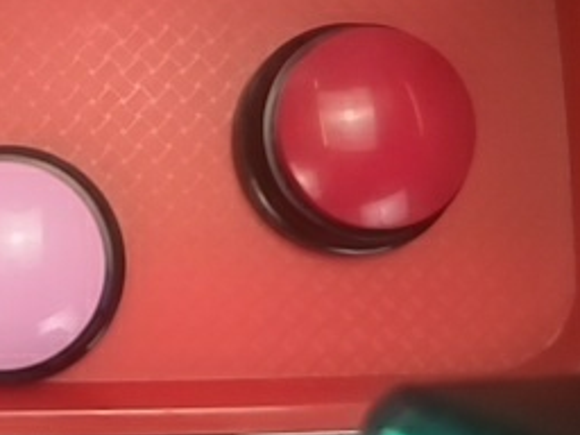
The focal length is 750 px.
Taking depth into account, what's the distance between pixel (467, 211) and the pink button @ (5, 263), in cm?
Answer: 18.2 centimetres
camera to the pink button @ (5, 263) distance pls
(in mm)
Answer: 235 millimetres
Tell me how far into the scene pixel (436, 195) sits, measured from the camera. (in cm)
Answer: 27.8 centimetres
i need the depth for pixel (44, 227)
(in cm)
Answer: 24.0 centimetres
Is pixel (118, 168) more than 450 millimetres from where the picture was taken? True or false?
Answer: False
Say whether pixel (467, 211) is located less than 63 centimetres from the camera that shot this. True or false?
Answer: True
